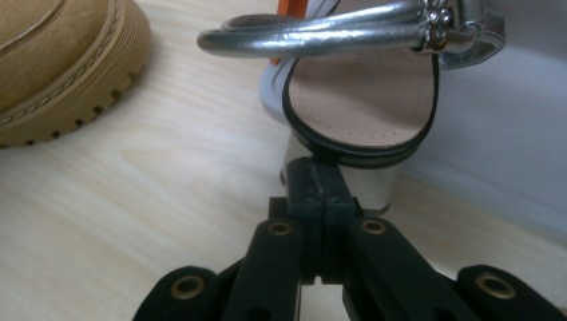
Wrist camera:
point (16,68) depth (from camera) (centimetres) = 16.3
Distance (point (16,68), point (228,226)) (centimetres) = 14.8
point (530,23) z-depth (centimetres) = 18.7
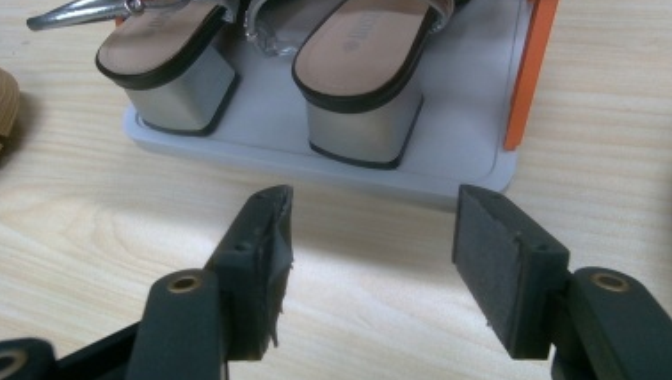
point (436,290) depth (from camera) (centimetres) = 17.4
Distance (point (148,71), point (98,102)) (centimetres) = 12.1
point (98,102) z-depth (centimetres) = 28.0
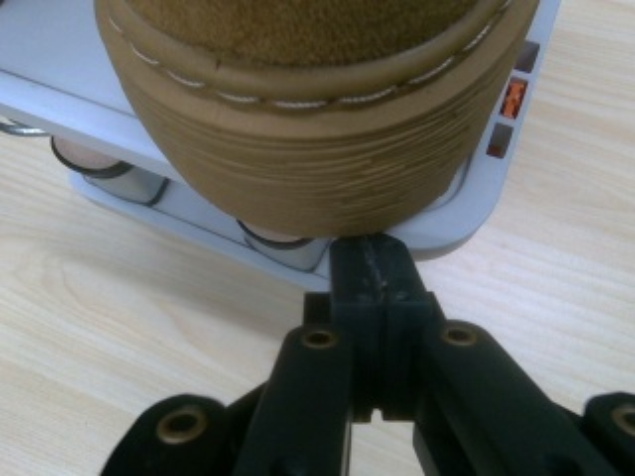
point (411,361) depth (from camera) (centimetres) = 8.0
Distance (point (564,354), point (124,260)) (centimetres) = 28.3
point (564,354) z-depth (centimetres) = 25.3
